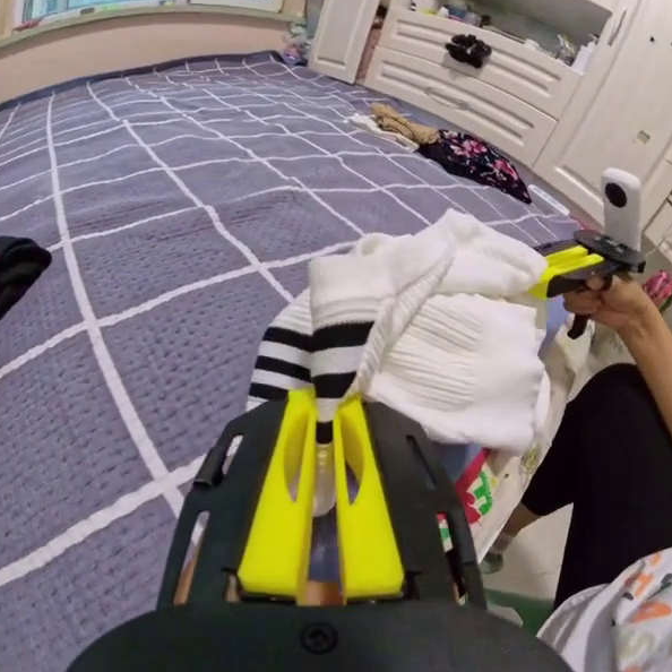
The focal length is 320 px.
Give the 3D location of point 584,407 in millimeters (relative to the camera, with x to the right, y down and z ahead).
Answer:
(320, 78, 331)

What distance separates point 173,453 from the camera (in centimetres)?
16.4

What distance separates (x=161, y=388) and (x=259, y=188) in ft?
1.109

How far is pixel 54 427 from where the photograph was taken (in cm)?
14.7

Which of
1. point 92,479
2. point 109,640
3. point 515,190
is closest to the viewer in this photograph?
point 109,640

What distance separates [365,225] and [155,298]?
29.2 centimetres

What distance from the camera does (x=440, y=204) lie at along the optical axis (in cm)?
58.8

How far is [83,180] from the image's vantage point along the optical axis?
1.121 ft

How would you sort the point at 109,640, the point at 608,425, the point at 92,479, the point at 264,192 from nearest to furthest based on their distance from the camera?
the point at 109,640
the point at 92,479
the point at 608,425
the point at 264,192

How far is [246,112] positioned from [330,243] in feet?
2.108

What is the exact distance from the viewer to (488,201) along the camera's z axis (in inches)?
28.20

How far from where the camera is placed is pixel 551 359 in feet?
1.237

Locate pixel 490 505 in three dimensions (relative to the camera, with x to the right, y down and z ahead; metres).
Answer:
(0.120, 0.123, 0.203)

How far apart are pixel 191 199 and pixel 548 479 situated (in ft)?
1.981

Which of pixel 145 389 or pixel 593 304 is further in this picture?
pixel 593 304

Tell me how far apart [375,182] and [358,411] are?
555mm

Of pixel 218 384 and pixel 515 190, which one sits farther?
pixel 515 190

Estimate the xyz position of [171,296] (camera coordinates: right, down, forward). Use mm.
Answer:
(-136, -36, 246)

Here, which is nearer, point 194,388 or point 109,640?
point 109,640

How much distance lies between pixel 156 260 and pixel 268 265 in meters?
0.108

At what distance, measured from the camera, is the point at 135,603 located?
0.329ft

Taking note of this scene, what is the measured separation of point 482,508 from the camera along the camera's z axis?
19.8 centimetres

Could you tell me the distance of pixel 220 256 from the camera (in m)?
0.299
